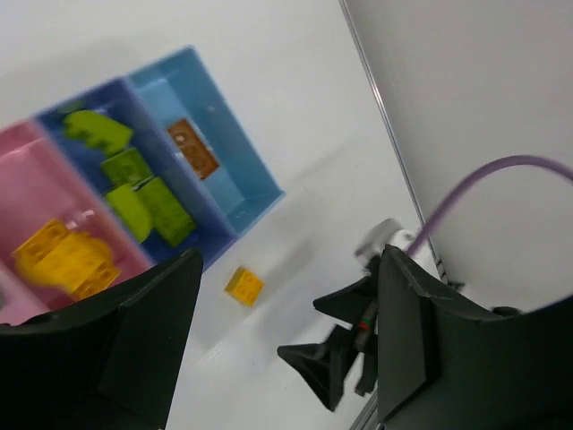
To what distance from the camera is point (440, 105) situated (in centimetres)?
60.3

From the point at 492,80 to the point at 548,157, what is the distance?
0.146 metres

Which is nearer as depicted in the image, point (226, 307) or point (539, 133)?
point (226, 307)

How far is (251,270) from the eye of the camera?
1.381ft

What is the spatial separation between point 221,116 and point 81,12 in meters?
0.156

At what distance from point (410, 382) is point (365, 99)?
0.570m

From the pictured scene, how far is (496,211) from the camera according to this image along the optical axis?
24.83 inches

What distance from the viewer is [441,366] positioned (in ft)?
0.227

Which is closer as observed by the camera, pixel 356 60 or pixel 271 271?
pixel 271 271

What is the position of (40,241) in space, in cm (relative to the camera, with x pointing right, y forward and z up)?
(-17.4, 24.7, -1.6)

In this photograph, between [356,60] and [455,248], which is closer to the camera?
[356,60]

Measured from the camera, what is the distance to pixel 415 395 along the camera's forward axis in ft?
0.264

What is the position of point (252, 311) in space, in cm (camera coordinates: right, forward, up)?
(-4.0, 41.8, -11.1)

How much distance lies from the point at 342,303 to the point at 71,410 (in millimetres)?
333

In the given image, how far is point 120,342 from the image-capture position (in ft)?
0.254

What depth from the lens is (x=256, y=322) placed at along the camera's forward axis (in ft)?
1.378

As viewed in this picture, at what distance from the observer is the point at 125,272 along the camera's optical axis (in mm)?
329

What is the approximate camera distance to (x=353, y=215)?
54.7 centimetres

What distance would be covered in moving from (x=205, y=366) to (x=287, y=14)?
0.469 meters

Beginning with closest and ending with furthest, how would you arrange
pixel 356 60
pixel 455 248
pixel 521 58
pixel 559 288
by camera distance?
pixel 521 58 < pixel 356 60 < pixel 559 288 < pixel 455 248

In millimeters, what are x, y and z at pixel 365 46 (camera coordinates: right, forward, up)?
(142, 628, 309)

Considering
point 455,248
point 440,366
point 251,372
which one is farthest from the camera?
point 455,248

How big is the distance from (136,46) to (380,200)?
1.380ft
